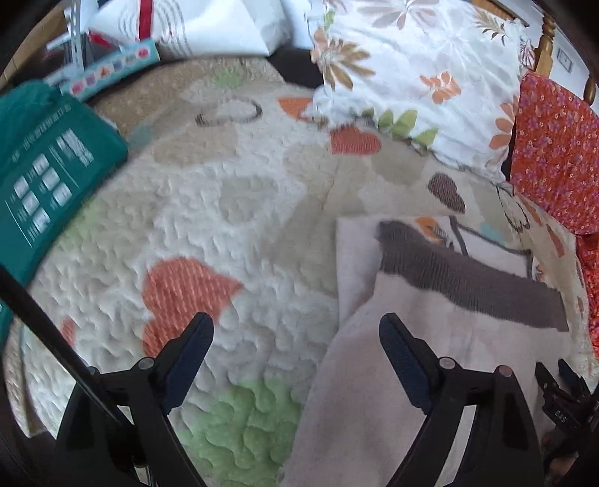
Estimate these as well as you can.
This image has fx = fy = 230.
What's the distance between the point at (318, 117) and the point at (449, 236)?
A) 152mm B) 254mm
B
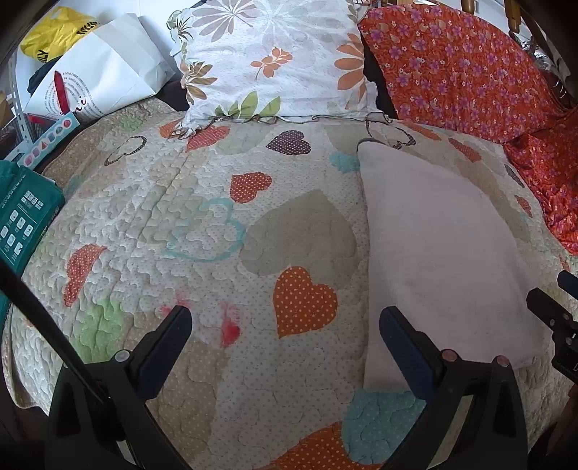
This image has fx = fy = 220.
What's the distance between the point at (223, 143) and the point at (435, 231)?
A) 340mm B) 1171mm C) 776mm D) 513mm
A
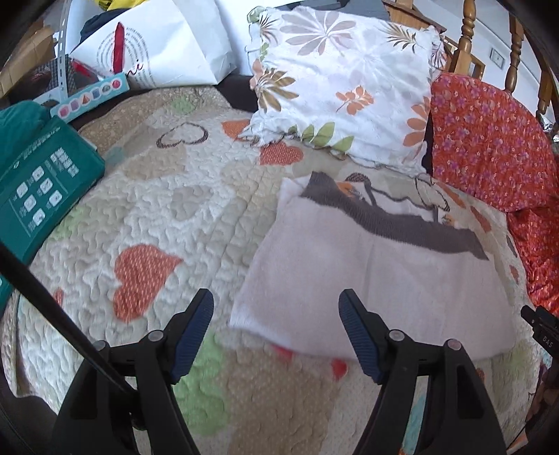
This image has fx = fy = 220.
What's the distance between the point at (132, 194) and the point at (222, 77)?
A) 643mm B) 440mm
B
